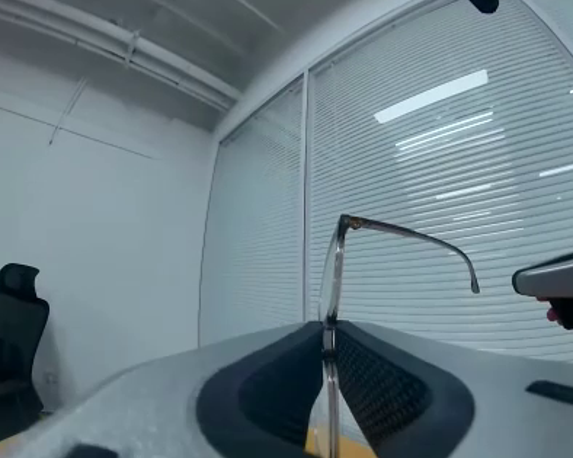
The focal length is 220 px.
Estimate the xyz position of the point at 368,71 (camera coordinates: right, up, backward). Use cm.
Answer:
(36.0, 73.9, -82.9)

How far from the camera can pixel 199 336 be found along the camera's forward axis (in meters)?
1.590

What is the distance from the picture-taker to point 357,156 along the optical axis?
79.8 cm

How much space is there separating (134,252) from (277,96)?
1.572 meters

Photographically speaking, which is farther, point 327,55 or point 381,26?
point 327,55

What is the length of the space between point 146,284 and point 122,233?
429 millimetres

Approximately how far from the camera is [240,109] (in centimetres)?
177.7

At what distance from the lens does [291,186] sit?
1036mm

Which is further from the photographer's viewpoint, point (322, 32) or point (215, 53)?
point (215, 53)

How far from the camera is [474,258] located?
445 mm

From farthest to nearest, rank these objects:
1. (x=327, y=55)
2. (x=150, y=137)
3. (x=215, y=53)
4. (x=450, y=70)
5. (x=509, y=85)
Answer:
(x=215, y=53), (x=150, y=137), (x=327, y=55), (x=450, y=70), (x=509, y=85)

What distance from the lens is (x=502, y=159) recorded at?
408 mm

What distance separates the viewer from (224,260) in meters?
1.434

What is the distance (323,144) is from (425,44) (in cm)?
64.4

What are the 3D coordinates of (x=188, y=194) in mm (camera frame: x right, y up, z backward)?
(-896, 306, -1946)

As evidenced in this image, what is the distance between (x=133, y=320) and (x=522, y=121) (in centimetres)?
238.0

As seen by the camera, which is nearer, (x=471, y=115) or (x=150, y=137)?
(x=471, y=115)

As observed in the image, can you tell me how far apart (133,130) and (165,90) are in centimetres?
59.3

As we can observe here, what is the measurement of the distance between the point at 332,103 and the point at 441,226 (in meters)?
0.789

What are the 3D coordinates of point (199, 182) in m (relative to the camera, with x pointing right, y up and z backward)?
(-0.822, 0.428, -2.023)

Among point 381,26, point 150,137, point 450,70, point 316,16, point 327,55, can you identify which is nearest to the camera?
point 450,70

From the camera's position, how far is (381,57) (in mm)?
785

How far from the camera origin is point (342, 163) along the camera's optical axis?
84.6 cm
